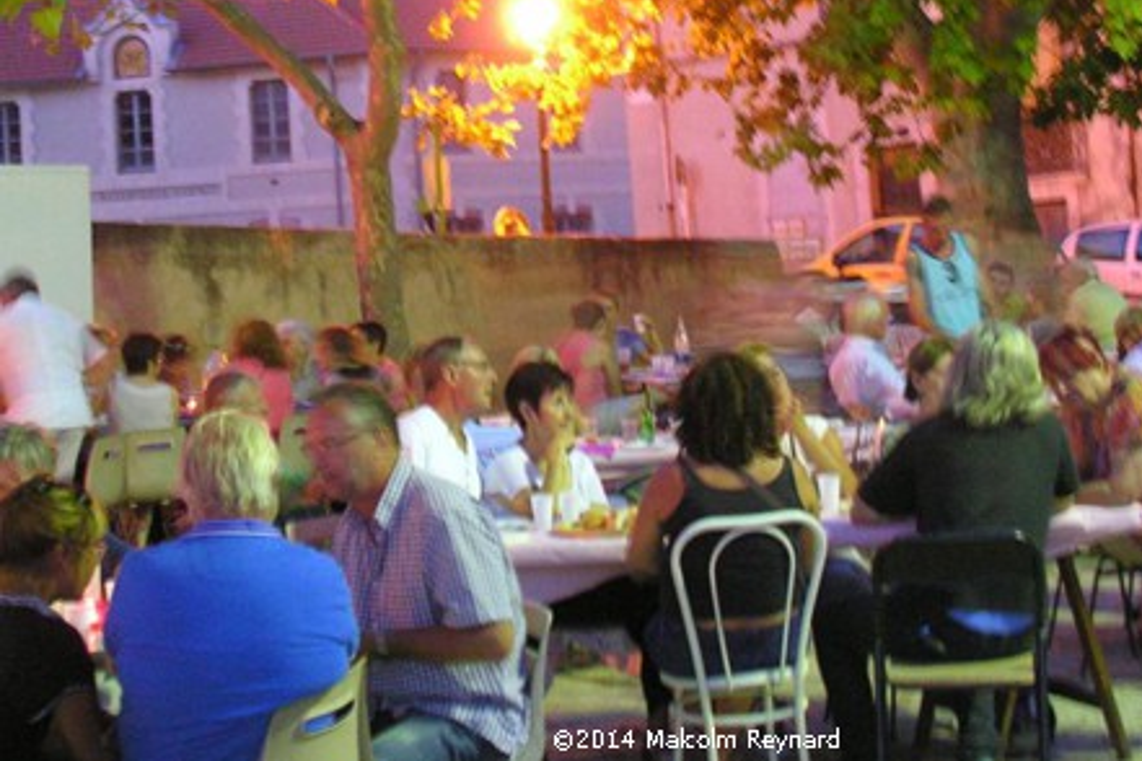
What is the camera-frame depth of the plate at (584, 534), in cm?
696.9
